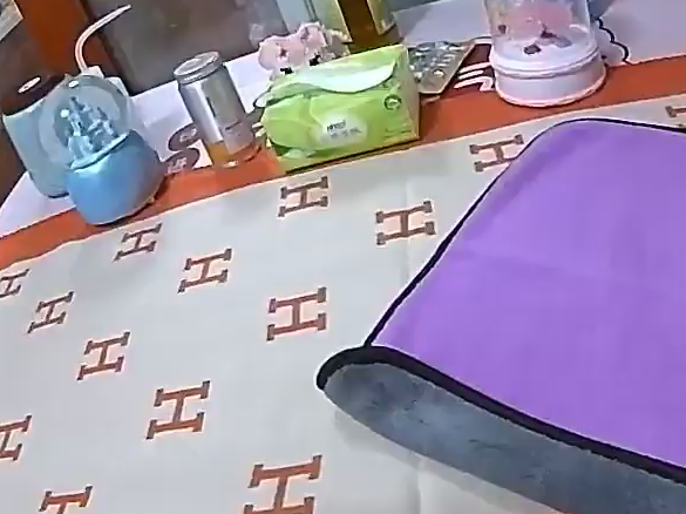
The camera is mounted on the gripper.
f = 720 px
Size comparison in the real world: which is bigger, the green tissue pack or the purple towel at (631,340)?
purple towel
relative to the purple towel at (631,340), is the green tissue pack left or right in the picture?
left
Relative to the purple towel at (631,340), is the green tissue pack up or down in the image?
up
